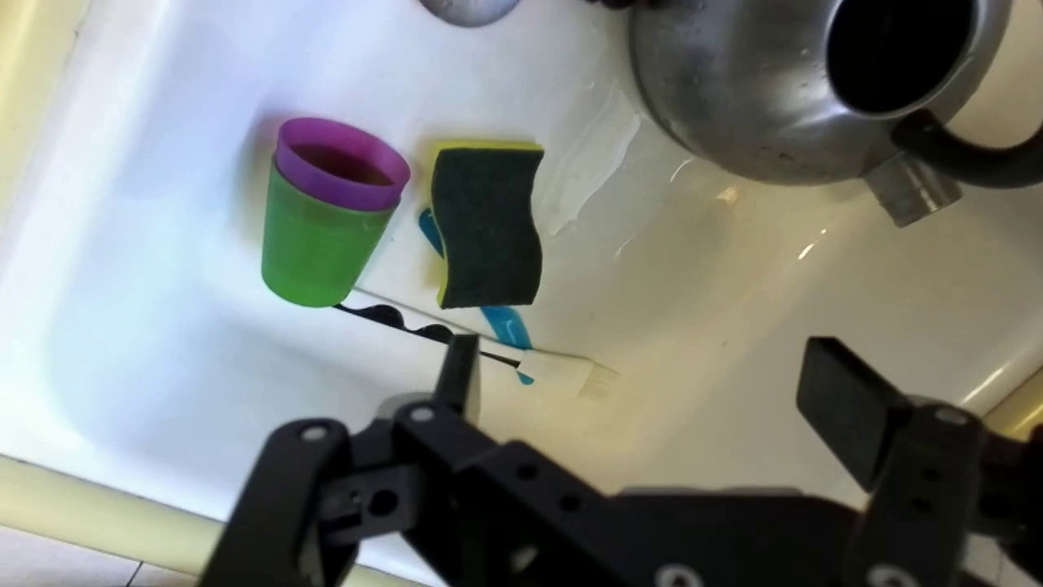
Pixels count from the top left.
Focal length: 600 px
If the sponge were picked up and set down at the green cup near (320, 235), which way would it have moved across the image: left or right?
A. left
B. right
A. left
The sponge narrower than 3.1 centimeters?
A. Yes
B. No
B. No
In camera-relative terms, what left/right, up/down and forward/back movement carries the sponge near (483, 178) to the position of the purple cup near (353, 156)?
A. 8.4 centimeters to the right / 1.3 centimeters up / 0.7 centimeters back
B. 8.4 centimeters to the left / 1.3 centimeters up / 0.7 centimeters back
B. 8.4 centimeters to the left / 1.3 centimeters up / 0.7 centimeters back
